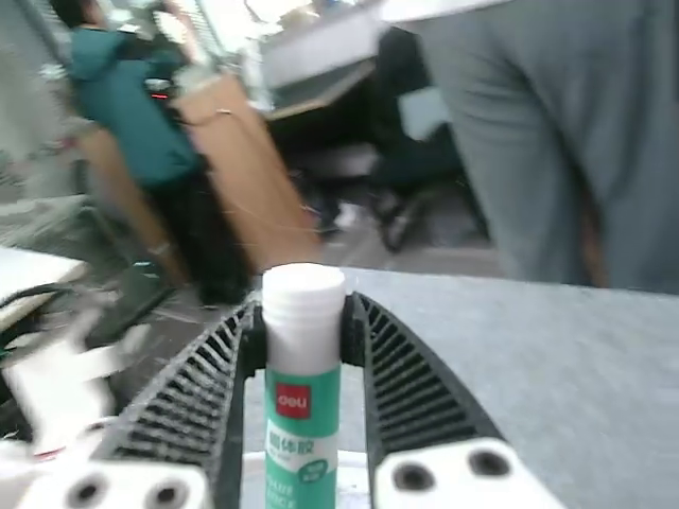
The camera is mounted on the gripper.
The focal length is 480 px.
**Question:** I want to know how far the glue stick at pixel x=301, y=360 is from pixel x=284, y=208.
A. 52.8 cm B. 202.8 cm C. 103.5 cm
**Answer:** B

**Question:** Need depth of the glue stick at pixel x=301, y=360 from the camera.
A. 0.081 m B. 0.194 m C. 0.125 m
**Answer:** C

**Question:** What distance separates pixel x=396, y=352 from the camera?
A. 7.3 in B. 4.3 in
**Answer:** B

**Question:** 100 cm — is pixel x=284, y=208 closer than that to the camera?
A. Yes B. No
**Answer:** B

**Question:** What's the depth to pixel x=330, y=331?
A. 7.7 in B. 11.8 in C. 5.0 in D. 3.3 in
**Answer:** C

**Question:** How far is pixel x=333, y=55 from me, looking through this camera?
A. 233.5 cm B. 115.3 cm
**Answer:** A

